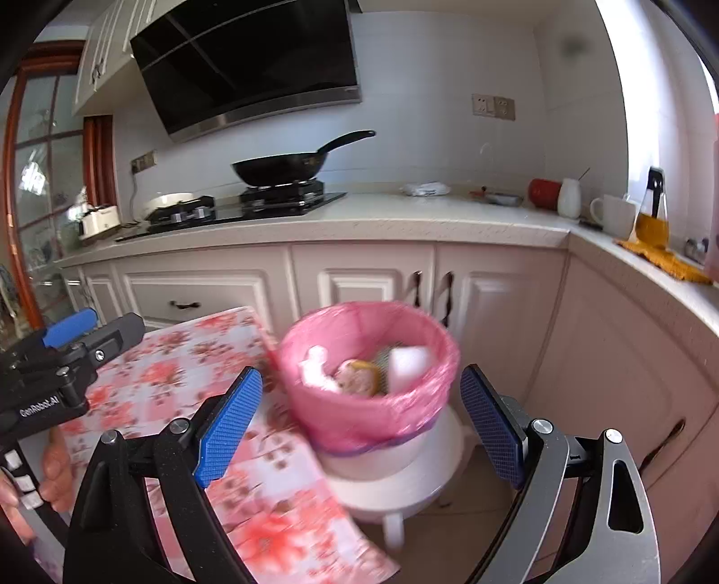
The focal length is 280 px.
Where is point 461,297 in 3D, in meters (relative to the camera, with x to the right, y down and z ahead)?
(0.208, 0.001, 0.549)

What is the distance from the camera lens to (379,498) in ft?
1.143

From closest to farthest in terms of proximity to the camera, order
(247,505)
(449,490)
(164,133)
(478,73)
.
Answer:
(247,505), (449,490), (478,73), (164,133)

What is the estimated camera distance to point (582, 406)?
377 millimetres

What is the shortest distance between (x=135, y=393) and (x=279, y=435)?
0.297m

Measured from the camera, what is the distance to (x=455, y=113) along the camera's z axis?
83.1cm

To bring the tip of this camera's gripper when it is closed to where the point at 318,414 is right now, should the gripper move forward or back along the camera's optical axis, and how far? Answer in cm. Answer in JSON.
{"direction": "forward", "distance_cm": 15.9}

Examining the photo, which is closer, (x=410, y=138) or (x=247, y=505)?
(x=247, y=505)

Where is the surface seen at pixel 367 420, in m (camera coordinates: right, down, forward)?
(0.007, 0.132, 0.275)

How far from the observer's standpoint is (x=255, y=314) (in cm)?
62.9

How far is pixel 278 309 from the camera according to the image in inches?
24.99

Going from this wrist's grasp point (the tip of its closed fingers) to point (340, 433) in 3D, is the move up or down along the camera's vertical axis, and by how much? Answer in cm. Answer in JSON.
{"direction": "down", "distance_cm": 12.2}

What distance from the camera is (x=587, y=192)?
57.5 cm

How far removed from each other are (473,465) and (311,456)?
78.9cm

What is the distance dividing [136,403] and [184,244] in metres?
0.393

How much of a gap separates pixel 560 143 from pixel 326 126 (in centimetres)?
89.6

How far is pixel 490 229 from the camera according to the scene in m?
0.450

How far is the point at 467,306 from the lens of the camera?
55.6 cm

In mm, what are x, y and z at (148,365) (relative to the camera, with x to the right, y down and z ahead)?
(-426, 137, 420)

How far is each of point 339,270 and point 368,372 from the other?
24.0 centimetres

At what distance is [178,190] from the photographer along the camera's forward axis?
1121 millimetres

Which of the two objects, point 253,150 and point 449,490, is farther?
point 253,150

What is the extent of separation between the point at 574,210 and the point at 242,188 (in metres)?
1.245

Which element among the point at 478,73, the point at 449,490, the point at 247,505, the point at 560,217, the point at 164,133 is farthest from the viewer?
the point at 164,133

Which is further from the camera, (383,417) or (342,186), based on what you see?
(342,186)

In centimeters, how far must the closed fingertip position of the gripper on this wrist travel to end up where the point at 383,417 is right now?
16.8

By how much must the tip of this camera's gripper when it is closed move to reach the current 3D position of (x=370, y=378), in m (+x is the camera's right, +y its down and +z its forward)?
(0.012, 0.086, 0.276)
